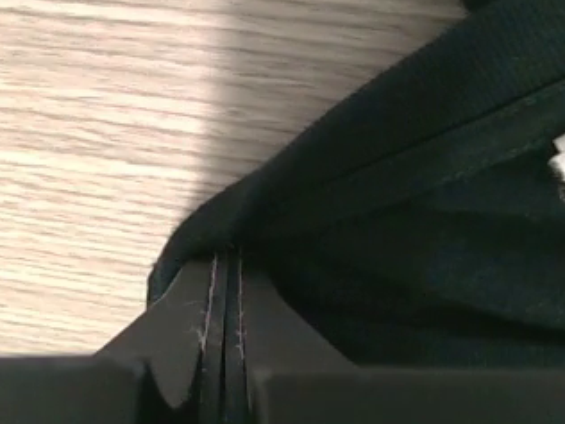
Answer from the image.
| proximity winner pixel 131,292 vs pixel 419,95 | Pixel 419,95. |
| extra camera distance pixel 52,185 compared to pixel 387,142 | 2.0 cm. |
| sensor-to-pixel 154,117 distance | 14.1 cm. |
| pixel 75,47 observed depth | 13.7 cm. |
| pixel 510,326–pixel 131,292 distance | 8.1 cm. |
